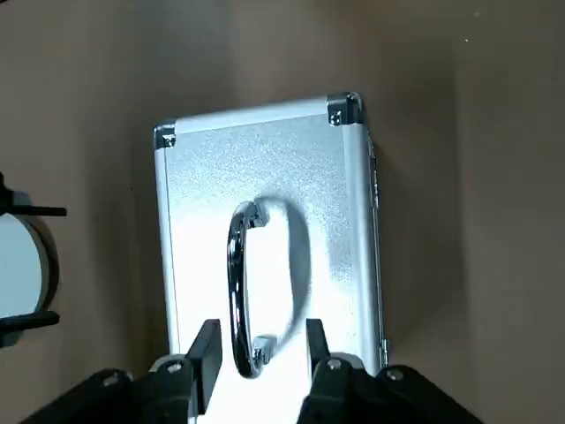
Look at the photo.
range to the spot at column 112, row 31: 44.5 cm.
farther object (the spot at column 385, row 169 | the spot at column 216, row 412): The spot at column 385, row 169.
depth order the spot at column 522, row 153 vs the spot at column 365, row 318 - farther: The spot at column 522, row 153.
the spot at column 410, row 323 camera range: 35.7 cm.
the spot at column 112, row 31 ↔ the spot at column 436, row 188 distance: 44.7 cm.
the spot at column 436, row 188 camera distance: 34.5 cm.
